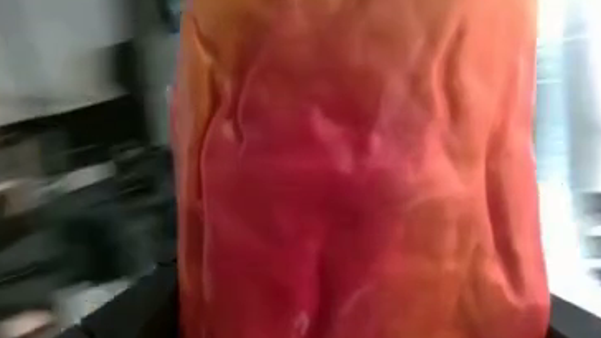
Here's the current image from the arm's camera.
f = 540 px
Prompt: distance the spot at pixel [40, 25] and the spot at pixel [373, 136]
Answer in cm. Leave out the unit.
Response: 245

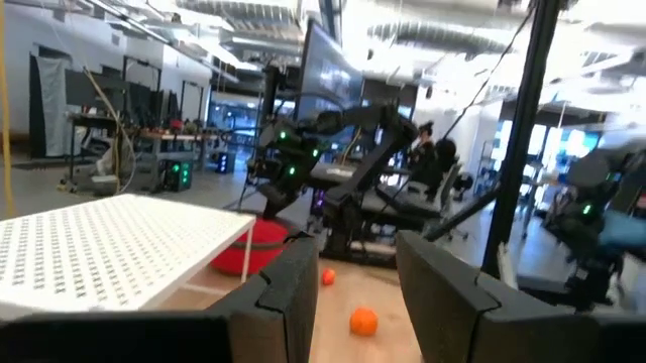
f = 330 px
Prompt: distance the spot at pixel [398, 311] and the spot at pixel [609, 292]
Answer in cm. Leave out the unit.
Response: 56

